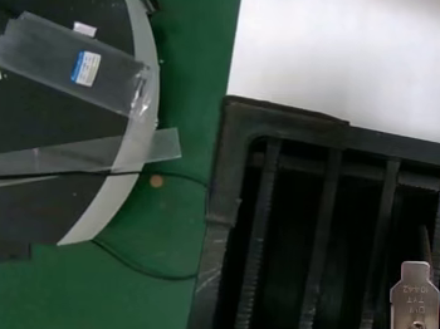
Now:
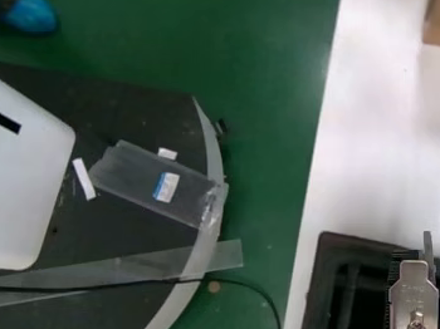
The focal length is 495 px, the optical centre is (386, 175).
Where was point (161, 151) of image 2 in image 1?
[77, 26]
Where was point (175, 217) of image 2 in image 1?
[99, 103]
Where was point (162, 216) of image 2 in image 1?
[84, 102]
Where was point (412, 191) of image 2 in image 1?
[357, 63]
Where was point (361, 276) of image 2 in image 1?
[283, 156]
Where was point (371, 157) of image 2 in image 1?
[307, 21]
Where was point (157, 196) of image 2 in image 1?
[76, 79]
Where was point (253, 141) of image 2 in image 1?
[191, 21]
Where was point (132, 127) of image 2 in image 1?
out of view
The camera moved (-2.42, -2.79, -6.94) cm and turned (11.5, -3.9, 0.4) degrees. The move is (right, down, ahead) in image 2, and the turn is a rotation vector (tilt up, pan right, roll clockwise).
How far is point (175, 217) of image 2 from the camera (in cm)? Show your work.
Match in image 1: (99, 103)
Lens distortion: small
Corrected for the turn = (99, 103) rotated by (-11.5, 3.9, -0.4) degrees = (144, 205)
Disparity in x = 144 - 175 = -31 px
Pixels from centre = 144 - 386 = -242 px
Depth = (focal length * move right - pixels from centre * move ahead) / disparity = (495 * (-2.42) - (-242) * (-6.94)) / (-31) = (-1197.9 - 1679.48) / (-31) = -2877.38 / (-31) = 92.8 cm
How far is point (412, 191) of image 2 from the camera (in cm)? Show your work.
Match in image 1: (357, 63)
Lens distortion: small
Corrected for the turn = (357, 63) rotated by (-11.5, 3.9, -0.4) degrees = (391, 164)
Disparity in y = 164 - 191 = -27 px
Pixels from centre = 164 - 175 = -11 px
Depth = (focal length * move down - pixels from centre * move ahead) / disparity = (495 * (-2.79) - (-11) * (-6.94)) / (-27) = (-1381.05 - 76.34) / (-27) = -1457.39 / (-27) = 54.0 cm
